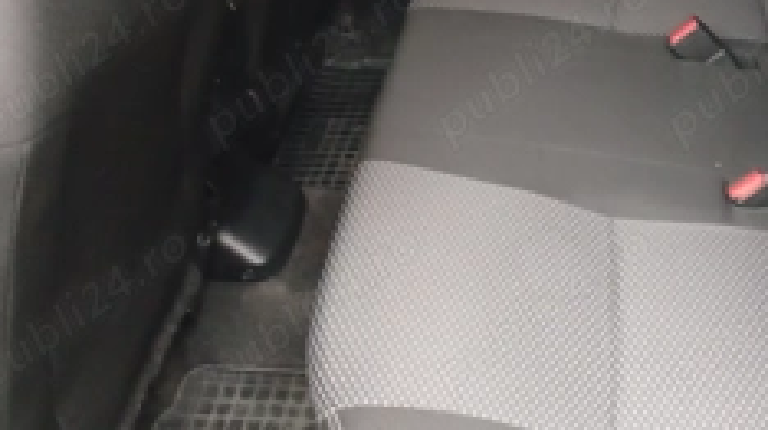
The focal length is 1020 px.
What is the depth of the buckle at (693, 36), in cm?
132.2
